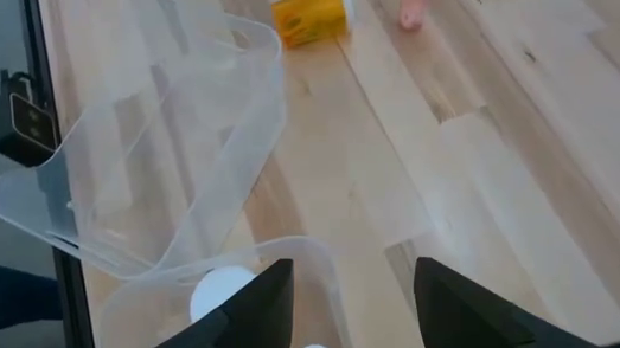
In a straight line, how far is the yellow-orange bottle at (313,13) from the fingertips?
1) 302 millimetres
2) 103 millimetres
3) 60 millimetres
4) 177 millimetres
1)
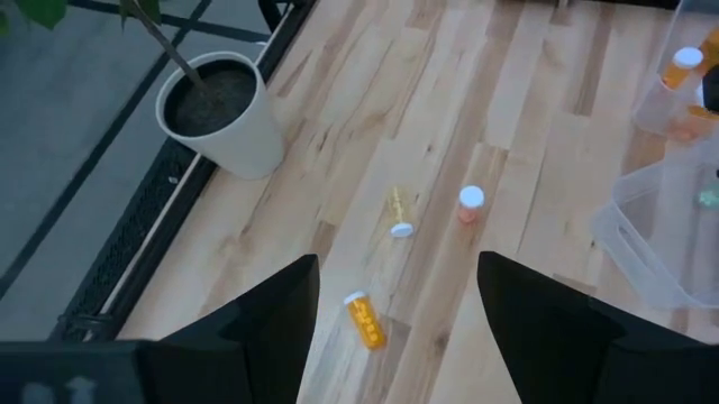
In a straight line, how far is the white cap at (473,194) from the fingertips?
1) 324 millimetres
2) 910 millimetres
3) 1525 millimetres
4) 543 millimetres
1)
